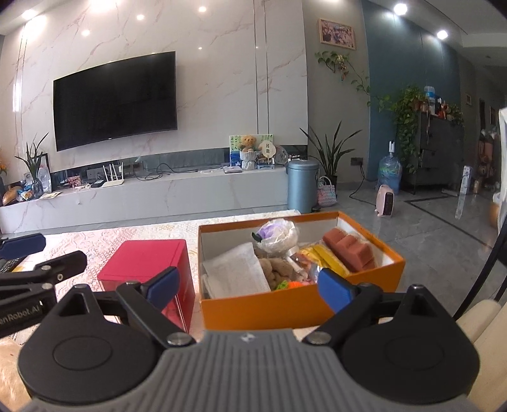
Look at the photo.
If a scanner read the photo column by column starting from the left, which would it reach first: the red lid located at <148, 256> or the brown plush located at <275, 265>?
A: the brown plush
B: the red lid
B: the red lid
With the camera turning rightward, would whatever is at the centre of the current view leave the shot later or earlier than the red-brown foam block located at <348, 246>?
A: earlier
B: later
A: earlier
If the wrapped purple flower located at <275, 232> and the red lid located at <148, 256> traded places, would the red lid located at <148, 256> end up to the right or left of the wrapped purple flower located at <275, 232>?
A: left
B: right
B: right
